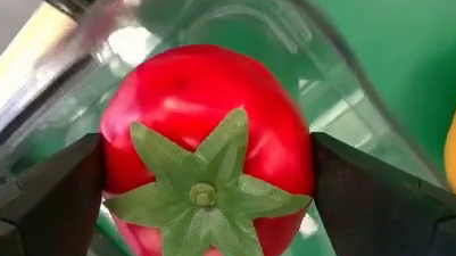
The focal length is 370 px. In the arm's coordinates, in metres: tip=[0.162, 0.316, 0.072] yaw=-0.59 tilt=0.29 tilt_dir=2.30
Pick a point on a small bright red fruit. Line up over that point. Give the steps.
Small bright red fruit: pixel (206, 164)
Spot straight below the gripper: (209, 153)
Error right in the picture ≈ 0.004 m
Error up in the picture ≈ 0.007 m (measured parallel to the ground, though from here the point appears below the landing spot)
Picture right, in the arm's axes = (cos(yaw), sin(yaw)) = (cos(-0.59), sin(-0.59)) = (0.831, -0.556)
Picture up, in the arm's axes = (-sin(yaw), cos(yaw)) = (0.556, 0.831)
Move = error right · picture right + error up · picture up = 0.004 · (0.831, -0.556) + 0.007 · (0.556, 0.831) = (0.007, 0.004) m
Goal = tip + move = (0.162, 0.316) + (0.007, 0.004) = (0.169, 0.320) m
Length of the move = √(0.007² + 0.004²) = 0.008 m
Lined up before the move (within 0.02 m)? 0.008 < 0.02, so yes
